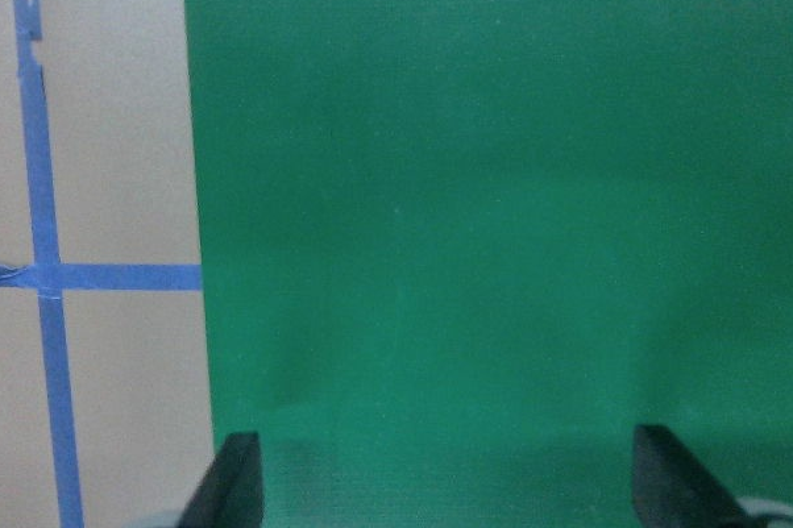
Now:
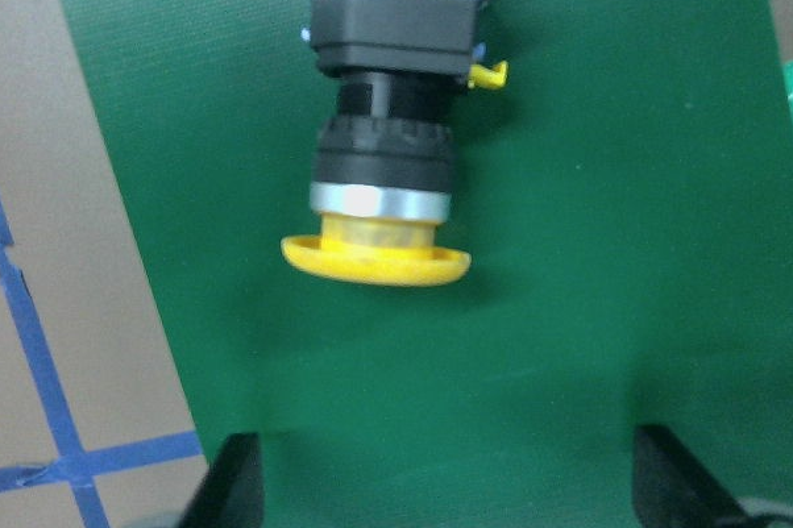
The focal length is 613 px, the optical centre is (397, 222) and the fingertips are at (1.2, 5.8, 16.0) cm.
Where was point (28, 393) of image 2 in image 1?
[19, 191]
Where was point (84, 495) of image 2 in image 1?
[49, 307]
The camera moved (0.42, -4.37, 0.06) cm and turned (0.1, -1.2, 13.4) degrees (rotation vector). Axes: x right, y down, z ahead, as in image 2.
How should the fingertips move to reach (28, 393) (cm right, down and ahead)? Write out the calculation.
Match in image 1: (19, 191)
Lens distortion: small
With the camera's turn undone = (19, 191) rotated by (-0.1, 1.2, -13.4) degrees = (40, 278)
Shift in y = 278 − 393 = -115 px
Pixels from centre = 278 − 222 = 56 px
Depth = (focal length × move down − pixels from centre × move ahead) / shift = (613 × (-4.37) − 56 × 0.06) / (-115) = (-2678.81 − 3.36) / (-115) = -2682.17 / (-115) = 23.3 cm
Right of the camera = (x − centre x) × depth / focal length = (28 − 397) × 23.3 / 613 = -14.0 cm
Down from the camera = (y − centre y) × depth / focal length = (393 − 222) × 23.3 / 613 = 6.5 cm
Offset = (right, down, depth) − fingertips = (-14.0, 6.5, 23.3) − (1.2, 5.8, 16.0) = (-15.2, 0.7, 7.3) cm
If I closed now, would that point be between the fingertips? no
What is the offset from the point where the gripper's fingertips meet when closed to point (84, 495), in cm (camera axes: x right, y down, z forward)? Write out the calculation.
Match in image 1: (49, 307)
Lens distortion: small
With the camera's turn undone = (49, 307) rotated by (-0.1, 1.2, -13.4) degrees = (94, 383)
Shift in y = 383 − 495 = -112 px
Pixels from centre = 383 − 222 = 161 px
Depth = (focal length × move down − pixels from centre × move ahead) / shift = (613 × (-4.37) − 161 × 0.06) / (-112) = (-2678.81 − 9.66) / (-112) = -2688.47 / (-112) = 24.0 cm
Right of the camera = (x − centre x) × depth / focal length = (84 − 397) × 24.0 / 613 = -12.3 cm
Down from the camera = (y − centre y) × depth / focal length = (495 − 222) × 24.0 / 613 = 10.7 cm
Offset = (right, down, depth) − fingertips = (-12.3, 10.7, 24.0) − (1.2, 5.8, 16.0) = (-13.5, 4.9, 8.0) cm
If I closed now, would that point be between the fingertips? no
